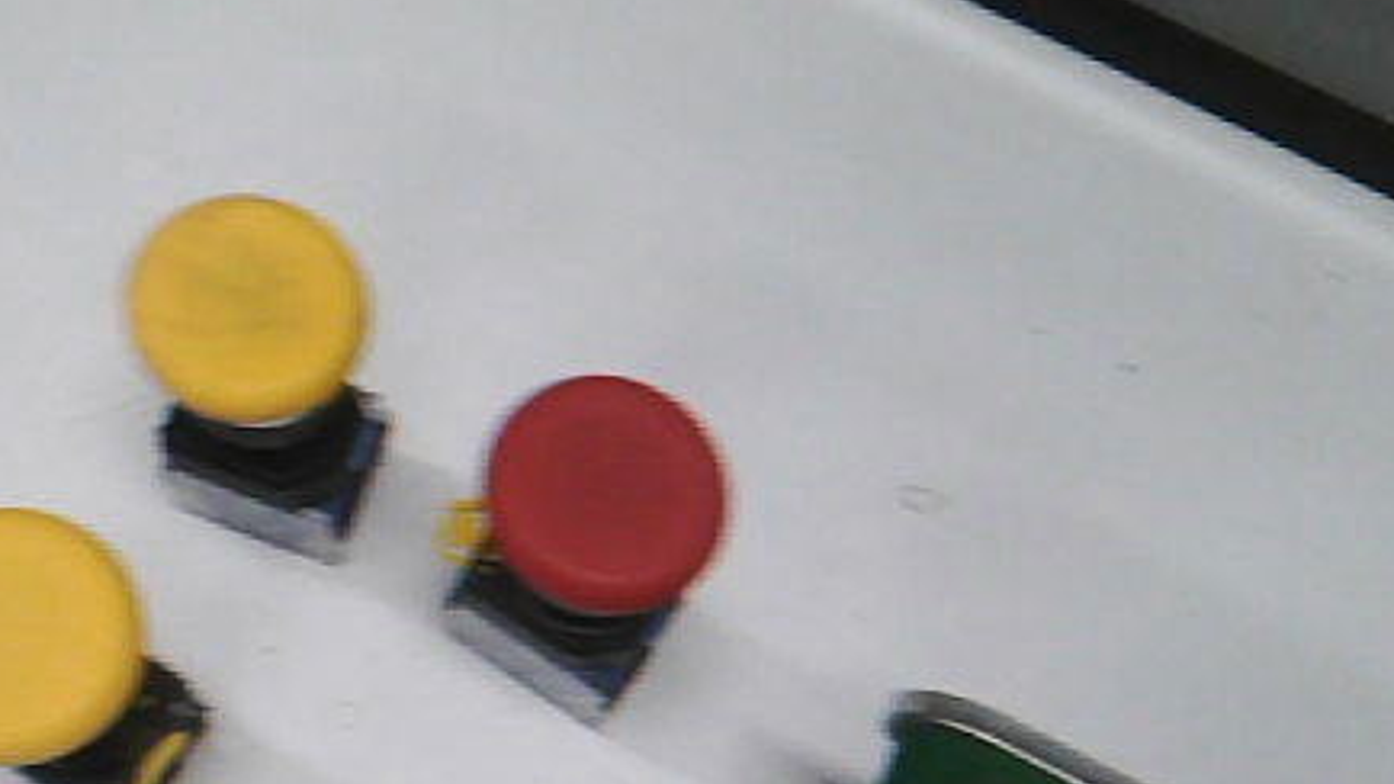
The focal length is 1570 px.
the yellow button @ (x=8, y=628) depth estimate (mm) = 227
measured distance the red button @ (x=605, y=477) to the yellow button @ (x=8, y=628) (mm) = 91
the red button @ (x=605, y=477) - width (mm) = 36
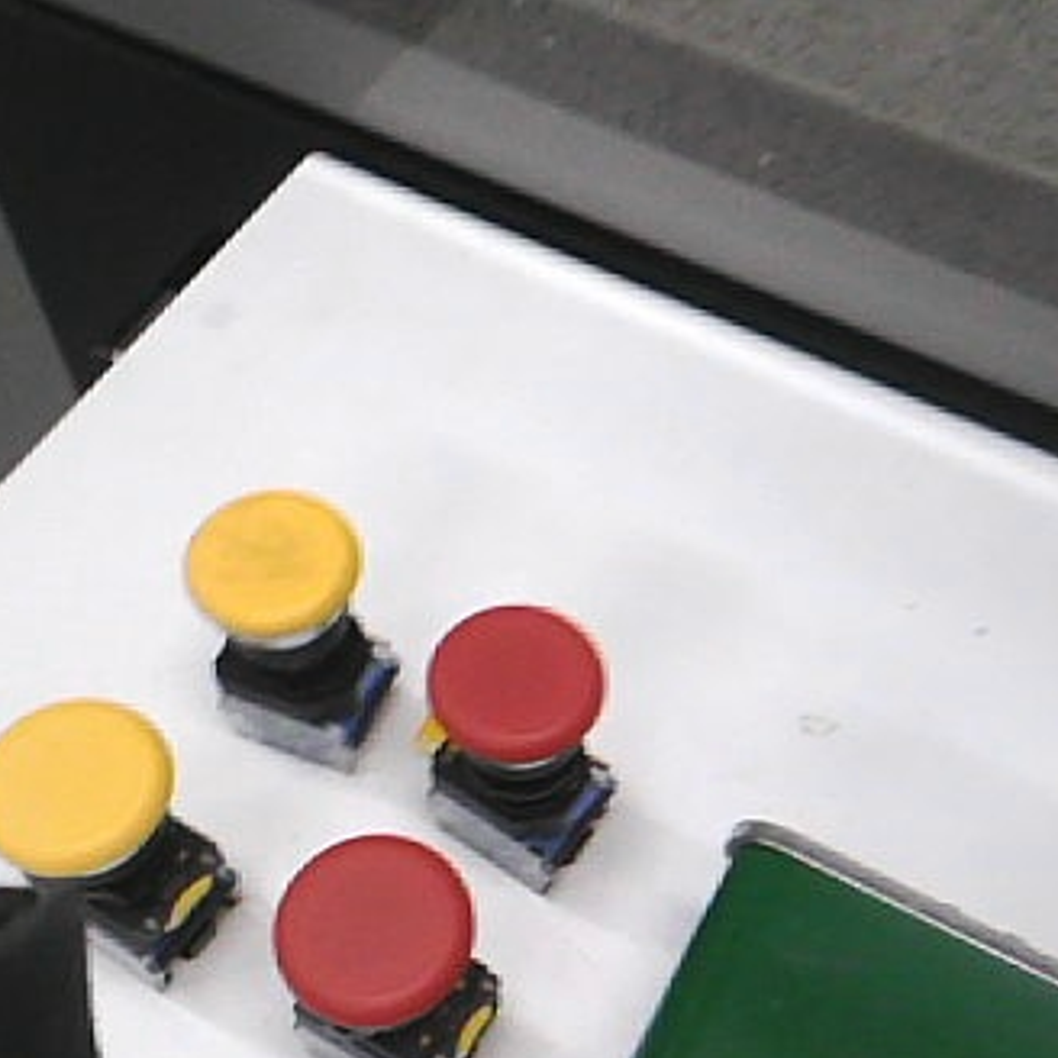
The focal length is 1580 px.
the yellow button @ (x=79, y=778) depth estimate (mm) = 318
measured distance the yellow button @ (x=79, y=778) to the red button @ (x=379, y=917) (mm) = 68
